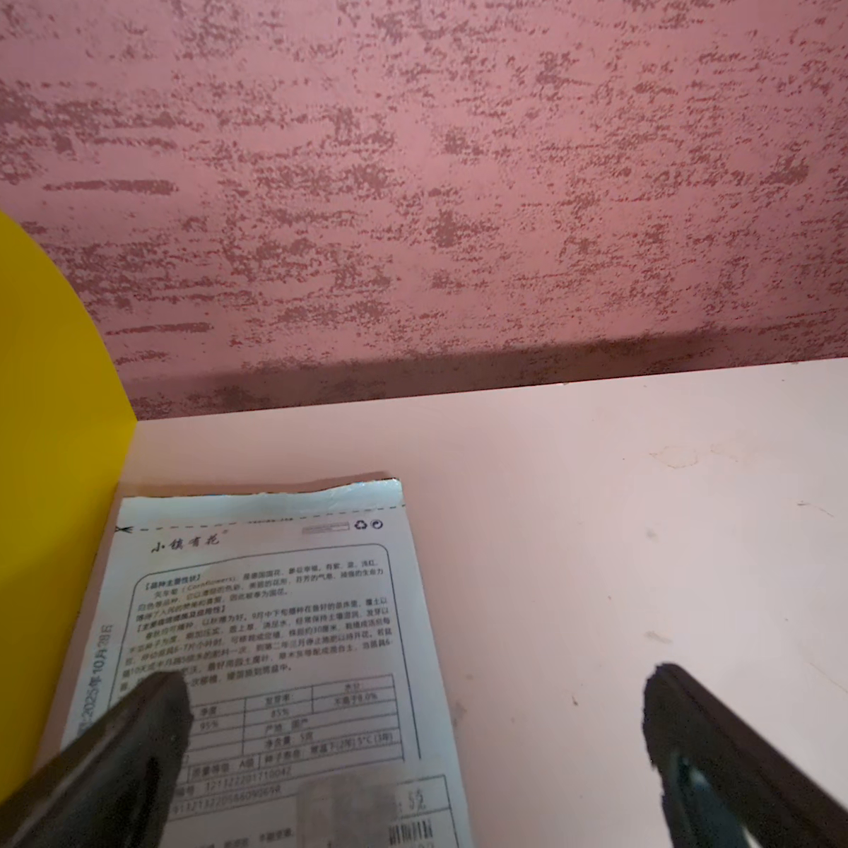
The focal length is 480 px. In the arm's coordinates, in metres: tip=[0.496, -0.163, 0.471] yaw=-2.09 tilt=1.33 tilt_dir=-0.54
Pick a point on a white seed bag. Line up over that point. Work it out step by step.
White seed bag: pixel (268, 625)
Where the gripper would land: (405, 766)
Gap right in the image ≈ -0.043 m
Gap up in the image ≈ 0.034 m
Image right, in the arm's axes = (cos(yaw), sin(yaw)) = (cos(-2.09), sin(-2.09)) = (-0.496, -0.868)
Image up, in the arm's axes = (-sin(yaw), cos(yaw)) = (0.868, -0.496)
Move = gap right × image right + gap up × image up = -0.043 × (-0.496, -0.868) + 0.034 × (0.868, -0.496) = (0.051, 0.020) m
Target = tip + move = (0.496, -0.163) + (0.051, 0.020) = (0.547, -0.143) m
Distance to move = √(0.051² + 0.020²) = 0.055 m
Lined up already (within 0.02 m)? 0.055 ≥ 0.02, so no
